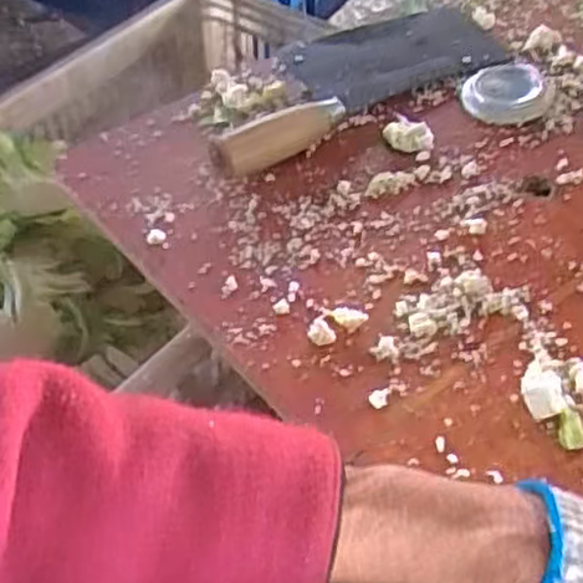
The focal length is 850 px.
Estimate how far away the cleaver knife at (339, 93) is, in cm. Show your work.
Edges: (212, 144), (479, 25)
Actual span parallel to the image plane ≈ 21.0 cm
Span in the image = √((479 − 212)² + (144 − 25)²) = 292 px
Distance = focal length × actual span / span in the image = 850 × 21.0 / 292 = 61.1 cm
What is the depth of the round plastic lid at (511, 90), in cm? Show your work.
Edges: (459, 94), (553, 94)
Actual span parallel to the image plane ≈ 6.7 cm
Span in the image = 553 − 459 = 94 px
Distance = focal length × actual span / span in the image = 850 × 6.7 / 94 = 60.6 cm
